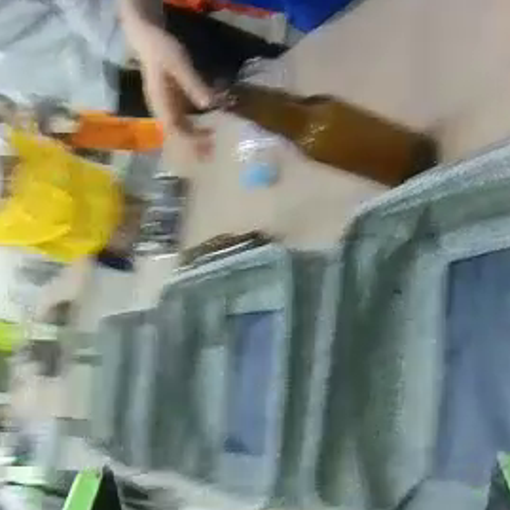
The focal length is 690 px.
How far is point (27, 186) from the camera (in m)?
2.506
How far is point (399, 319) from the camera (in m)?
0.523
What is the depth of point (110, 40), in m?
1.300
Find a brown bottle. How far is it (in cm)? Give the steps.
Location: (336, 133)
Edge pixels: (318, 162), (343, 102)
Size in the image = √((343 − 318)² + (162 − 102)²) = 65 px
True size ≈ 5.0 cm
Distance from the camera = focal length × true size ÷ size in the image = 690 × 5.0 ÷ 65 = 53.1 cm
